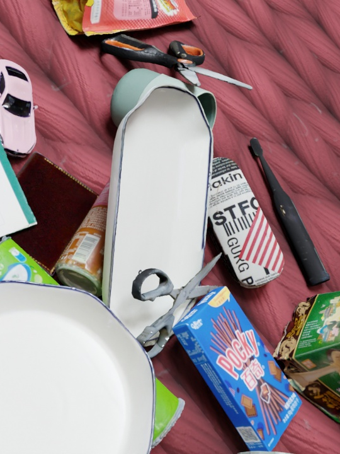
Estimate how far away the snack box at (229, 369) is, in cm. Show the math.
Opposite edges: (194, 305), (280, 437)
Real size across the view ≈ 16.7 cm
Apparent size = √((280 − 194)² + (437 − 305)²) = 158 px
Focal length ≈ 580 px
Depth = focal length × real size / apparent size = 580 × 16.7 / 158 = 61.3 cm
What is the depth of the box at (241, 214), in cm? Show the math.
Opposite edges: (213, 159), (270, 281)
Real size across the view ≈ 16.5 cm
Apparent size = √((270 − 213)² + (281 − 159)²) = 135 px
Depth = focal length × real size / apparent size = 580 × 16.5 / 135 = 70.9 cm
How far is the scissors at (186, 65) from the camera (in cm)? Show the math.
Opposite edges: (112, 37), (252, 88)
Real size across the view ≈ 18.7 cm
Apparent size = √((252 − 112)² + (88 − 37)²) = 149 px
Depth = focal length × real size / apparent size = 580 × 18.7 / 149 = 72.8 cm
